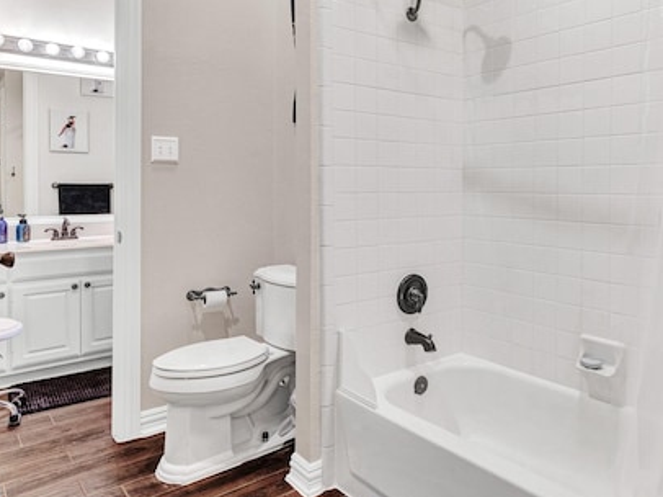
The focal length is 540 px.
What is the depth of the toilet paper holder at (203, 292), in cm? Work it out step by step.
Opposite edges: (185, 295), (237, 291)
Physical size: about 24.0 cm
Apparent size = sqrt((237 - 185)^2 + (295 - 291)^2) = 52 px
Depth = focal length * physical size / apparent size = 540 * 24.0 / 52 = 249.2 cm
